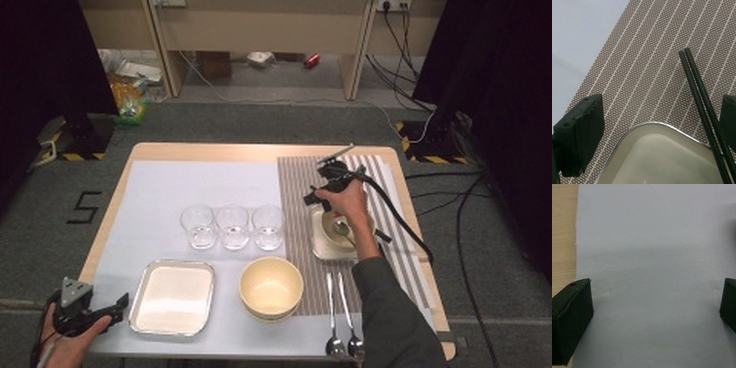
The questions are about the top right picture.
Between the spot at pixel 638,153 and the spot at pixel 594,59, which is at greater depth? Tell me briefly. That's the spot at pixel 594,59.
depth check: the black chopsticks at 701,100 beyond the spot at pixel 685,17? True or false? false
Estimate the distance from the camera to the spot at pixel 675,100. Give it in centimeters. Round it. Tell me briefly. 15cm, roughly.
The spot at pixel 570,56 is less than 7cm from camera, true? True or false? false
How far does the black chopsticks at 701,100 sit from the spot at pixel 638,153, in centimeters? Round it. Tell me briefly. 7cm
